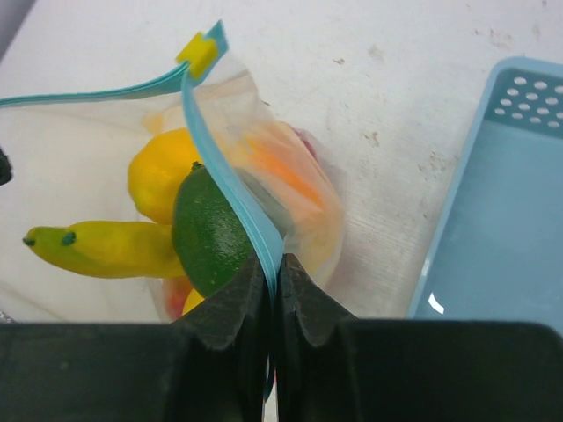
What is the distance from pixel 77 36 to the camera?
0.499m

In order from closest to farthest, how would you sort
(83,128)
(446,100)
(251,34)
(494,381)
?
(494,381)
(446,100)
(251,34)
(83,128)

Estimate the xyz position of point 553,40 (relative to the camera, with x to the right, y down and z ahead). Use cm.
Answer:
(26.3, -16.5, 36.6)

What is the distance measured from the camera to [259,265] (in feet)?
0.394

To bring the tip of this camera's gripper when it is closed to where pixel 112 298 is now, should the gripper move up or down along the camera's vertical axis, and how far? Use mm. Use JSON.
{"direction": "down", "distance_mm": 77}

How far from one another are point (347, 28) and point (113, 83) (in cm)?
29.0

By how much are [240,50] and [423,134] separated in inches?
8.94

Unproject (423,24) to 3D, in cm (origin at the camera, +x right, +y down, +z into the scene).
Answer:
(14.9, -19.6, 39.9)

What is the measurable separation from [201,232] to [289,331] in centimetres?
12.9

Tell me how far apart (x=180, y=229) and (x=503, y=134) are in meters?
0.312

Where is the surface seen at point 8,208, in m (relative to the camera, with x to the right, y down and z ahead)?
(-0.341, -0.003, 0.469)

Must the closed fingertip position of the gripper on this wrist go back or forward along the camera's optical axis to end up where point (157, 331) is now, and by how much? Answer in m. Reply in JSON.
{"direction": "back", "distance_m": 0.113}

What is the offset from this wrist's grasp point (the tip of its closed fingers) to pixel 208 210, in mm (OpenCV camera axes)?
(-34, -18, 50)

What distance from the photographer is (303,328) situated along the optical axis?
0.073 meters

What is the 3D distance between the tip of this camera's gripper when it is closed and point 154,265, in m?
0.091

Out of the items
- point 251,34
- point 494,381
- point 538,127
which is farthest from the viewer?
point 251,34

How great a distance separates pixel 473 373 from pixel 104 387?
3.0 centimetres

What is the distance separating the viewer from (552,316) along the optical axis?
12.53 inches

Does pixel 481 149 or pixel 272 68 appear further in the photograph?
pixel 272 68

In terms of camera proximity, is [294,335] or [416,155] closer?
[294,335]

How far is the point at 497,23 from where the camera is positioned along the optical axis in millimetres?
382

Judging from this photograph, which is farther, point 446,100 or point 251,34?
point 251,34

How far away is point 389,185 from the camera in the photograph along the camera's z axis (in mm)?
372

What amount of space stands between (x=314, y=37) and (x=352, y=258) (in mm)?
248

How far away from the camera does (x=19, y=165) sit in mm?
479

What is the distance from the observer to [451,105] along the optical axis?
375mm

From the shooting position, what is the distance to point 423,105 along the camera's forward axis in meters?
0.381
